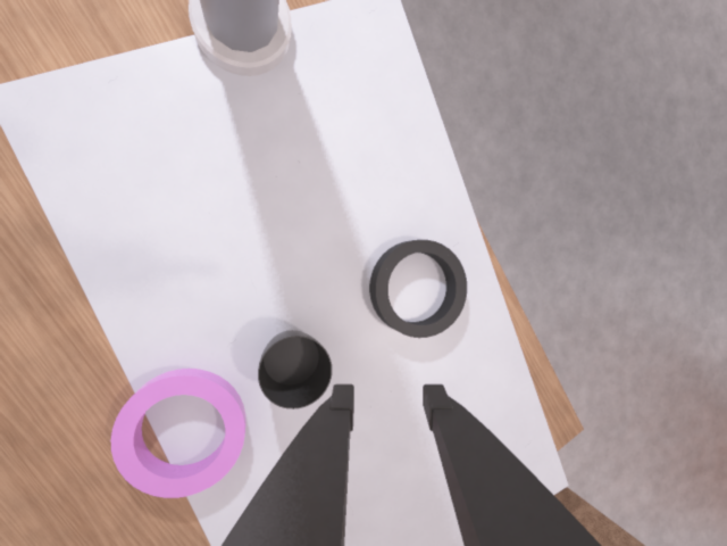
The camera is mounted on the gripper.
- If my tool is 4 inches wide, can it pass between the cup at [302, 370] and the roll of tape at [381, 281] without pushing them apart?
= No
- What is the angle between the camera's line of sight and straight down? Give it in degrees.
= 15
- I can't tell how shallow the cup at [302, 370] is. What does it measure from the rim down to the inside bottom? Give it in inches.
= 2
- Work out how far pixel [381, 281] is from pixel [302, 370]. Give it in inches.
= 5
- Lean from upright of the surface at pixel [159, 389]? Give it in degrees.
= 90
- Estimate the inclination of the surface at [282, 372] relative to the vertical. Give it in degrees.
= 90
